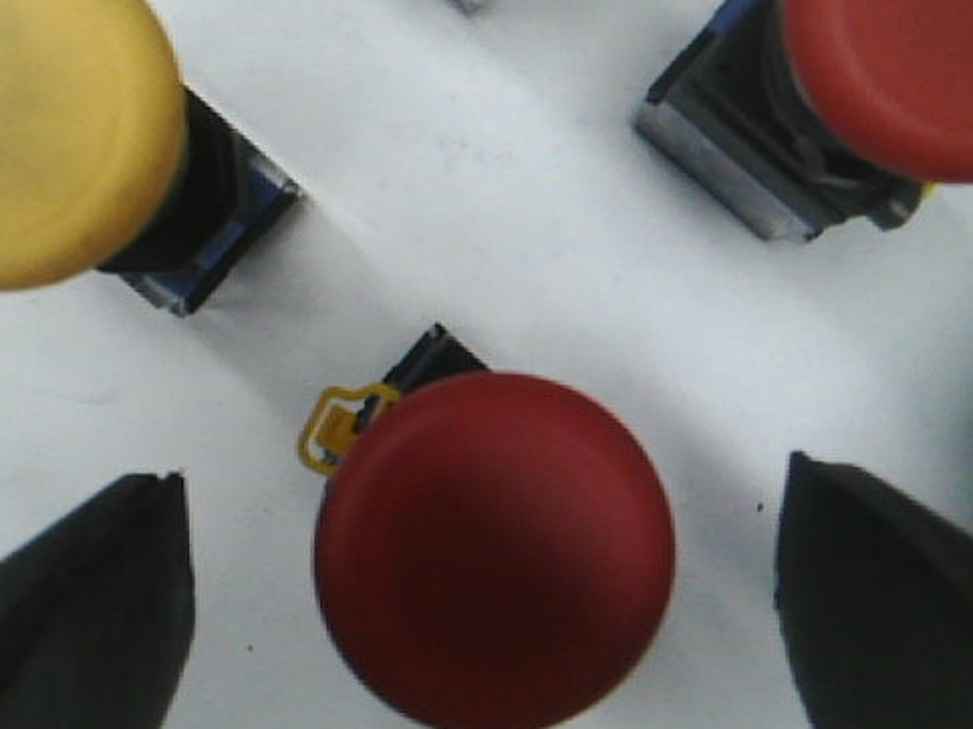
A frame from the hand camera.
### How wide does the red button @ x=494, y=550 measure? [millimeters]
Approx. 37 millimeters.

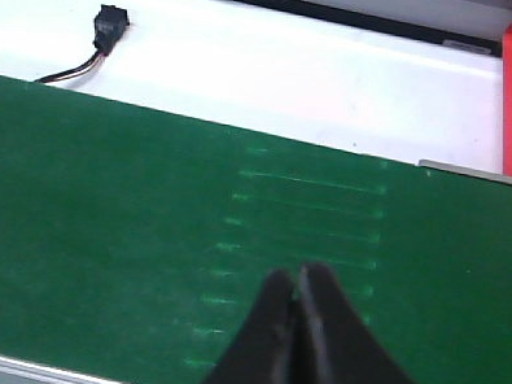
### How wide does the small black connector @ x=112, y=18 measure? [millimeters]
Approx. 23 millimeters.

